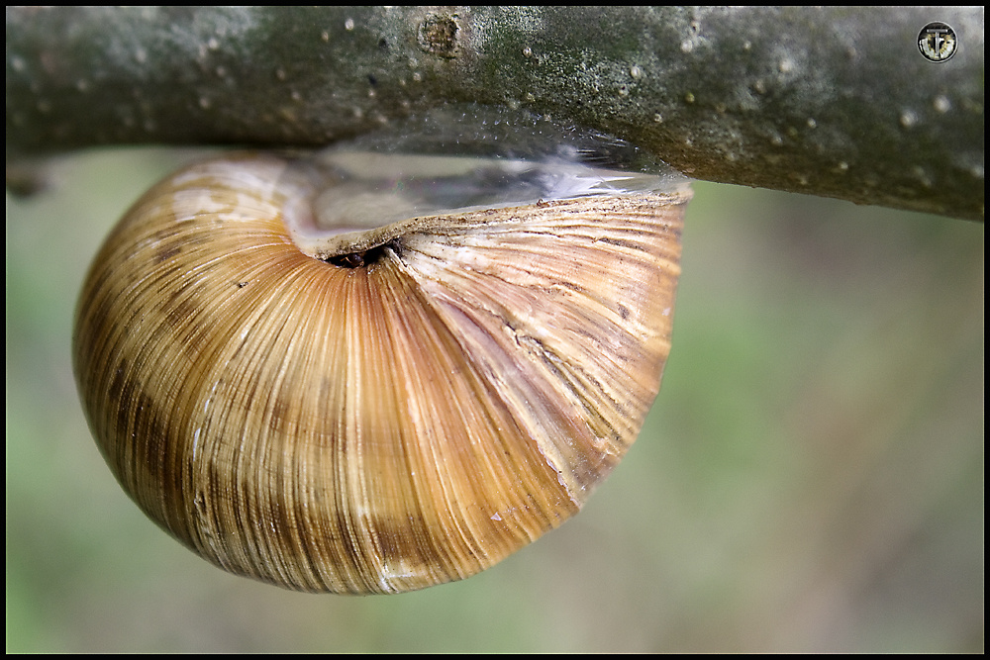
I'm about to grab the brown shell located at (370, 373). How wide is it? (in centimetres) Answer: about 3.6 centimetres
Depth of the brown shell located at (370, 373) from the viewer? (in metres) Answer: about 0.058 metres
